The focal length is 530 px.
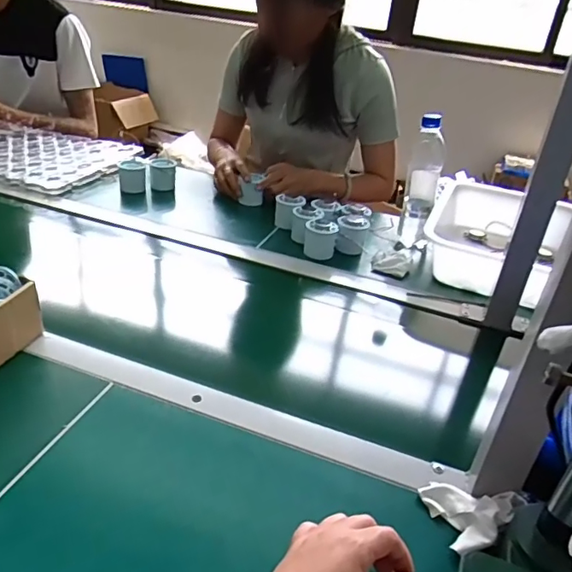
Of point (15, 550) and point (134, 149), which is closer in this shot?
point (15, 550)

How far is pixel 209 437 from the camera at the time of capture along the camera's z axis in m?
0.542

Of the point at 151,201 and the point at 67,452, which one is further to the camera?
the point at 151,201

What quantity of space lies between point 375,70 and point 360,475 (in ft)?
2.853

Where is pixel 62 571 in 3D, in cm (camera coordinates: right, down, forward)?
(-17.7, 22.6, 41.8)

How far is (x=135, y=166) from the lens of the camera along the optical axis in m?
1.090

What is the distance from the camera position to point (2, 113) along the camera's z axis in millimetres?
1373

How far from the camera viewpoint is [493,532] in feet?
1.499

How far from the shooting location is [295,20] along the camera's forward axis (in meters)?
1.000

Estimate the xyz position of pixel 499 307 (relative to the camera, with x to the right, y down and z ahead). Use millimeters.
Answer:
(303, 31, 750)

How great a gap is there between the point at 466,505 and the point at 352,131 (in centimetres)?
88.5

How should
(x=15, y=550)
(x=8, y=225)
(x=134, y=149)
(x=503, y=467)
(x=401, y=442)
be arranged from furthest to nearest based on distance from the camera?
(x=8, y=225) → (x=134, y=149) → (x=401, y=442) → (x=503, y=467) → (x=15, y=550)

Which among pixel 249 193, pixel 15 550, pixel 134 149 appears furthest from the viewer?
pixel 134 149

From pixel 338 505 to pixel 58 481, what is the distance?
25.9cm

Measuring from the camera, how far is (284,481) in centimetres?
50.9

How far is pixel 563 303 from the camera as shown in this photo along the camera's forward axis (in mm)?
374

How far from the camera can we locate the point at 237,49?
120.2 centimetres

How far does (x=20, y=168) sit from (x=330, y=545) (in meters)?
1.019

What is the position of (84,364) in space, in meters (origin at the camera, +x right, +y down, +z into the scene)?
(-0.232, 0.090, 0.610)

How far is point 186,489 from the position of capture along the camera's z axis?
0.499 metres

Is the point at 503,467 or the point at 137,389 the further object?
the point at 137,389

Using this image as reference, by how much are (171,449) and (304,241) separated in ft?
1.603

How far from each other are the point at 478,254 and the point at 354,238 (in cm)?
20.8
